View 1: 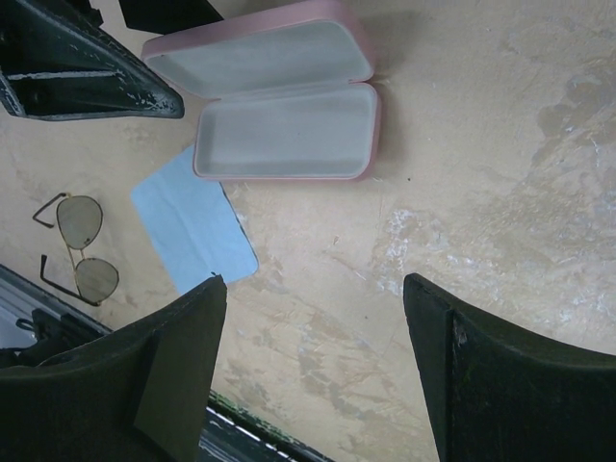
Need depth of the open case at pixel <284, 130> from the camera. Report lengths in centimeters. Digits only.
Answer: 31.1
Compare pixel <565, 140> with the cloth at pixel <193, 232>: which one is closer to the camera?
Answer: pixel <565, 140>
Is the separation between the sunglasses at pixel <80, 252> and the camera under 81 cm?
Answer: yes
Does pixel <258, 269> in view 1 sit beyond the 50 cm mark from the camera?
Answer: no
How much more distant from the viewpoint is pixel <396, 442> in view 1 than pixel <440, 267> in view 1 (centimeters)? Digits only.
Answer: 7.2
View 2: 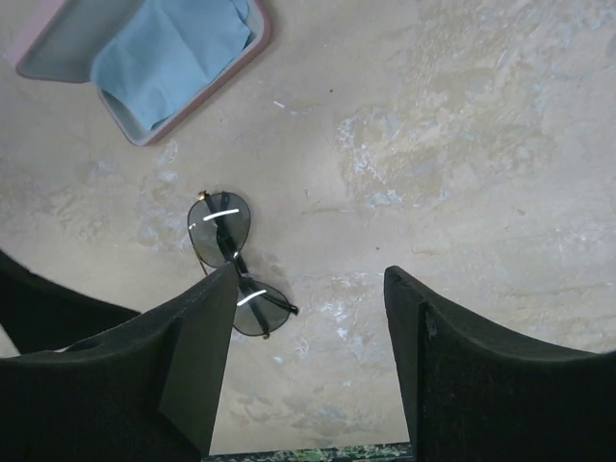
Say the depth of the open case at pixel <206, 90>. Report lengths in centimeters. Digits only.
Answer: 30.1
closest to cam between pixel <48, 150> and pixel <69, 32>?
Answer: pixel <69, 32>
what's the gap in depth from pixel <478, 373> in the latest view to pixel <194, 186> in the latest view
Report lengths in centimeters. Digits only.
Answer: 27.8
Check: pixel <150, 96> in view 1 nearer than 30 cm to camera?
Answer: yes
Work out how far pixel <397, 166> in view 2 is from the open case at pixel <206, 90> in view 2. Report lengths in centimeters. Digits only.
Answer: 16.2
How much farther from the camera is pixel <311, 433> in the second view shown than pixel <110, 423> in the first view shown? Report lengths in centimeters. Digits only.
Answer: 31.4
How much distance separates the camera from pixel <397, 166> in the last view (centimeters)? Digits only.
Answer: 28.3
